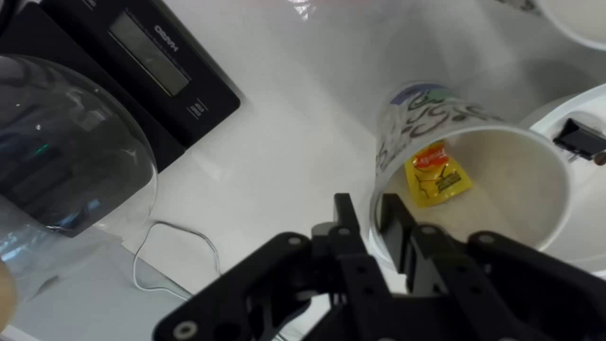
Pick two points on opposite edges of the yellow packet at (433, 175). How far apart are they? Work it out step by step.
Actual size ≈ 3.3 cm
Edge pixels: (409, 189), (457, 162)
Size in pixels = √((457 − 409)² + (189 − 162)²) = 55 px
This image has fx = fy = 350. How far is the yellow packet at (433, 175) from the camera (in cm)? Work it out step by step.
Depth = focal length × actual size ÷ size in pixels = 350 × 3.3 ÷ 55 = 21.0 cm
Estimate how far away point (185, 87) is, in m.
0.229
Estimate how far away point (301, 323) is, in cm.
36.7
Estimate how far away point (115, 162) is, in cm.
22.2
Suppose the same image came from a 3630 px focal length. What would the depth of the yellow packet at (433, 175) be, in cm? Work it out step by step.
Depth = focal length × actual size ÷ size in pixels = 3630 × 3.3 ÷ 55 = 217.8 cm
